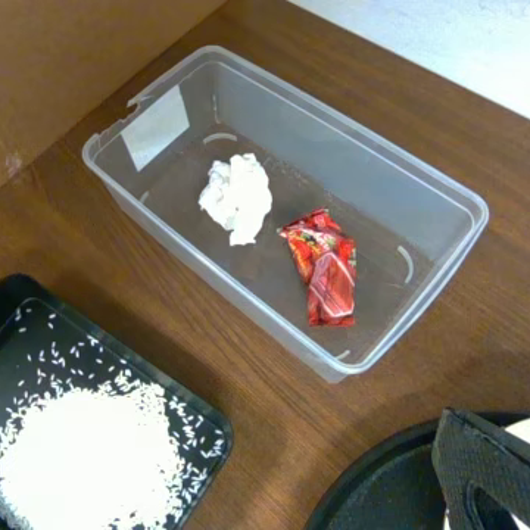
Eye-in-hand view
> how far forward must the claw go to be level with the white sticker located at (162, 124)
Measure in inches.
approx. 17.6 inches
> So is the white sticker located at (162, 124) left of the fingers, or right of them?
left
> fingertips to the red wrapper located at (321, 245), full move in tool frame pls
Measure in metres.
0.105 metres to the right, 0.108 metres down and 0.343 metres forward
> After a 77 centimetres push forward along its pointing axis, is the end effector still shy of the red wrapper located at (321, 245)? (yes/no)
no
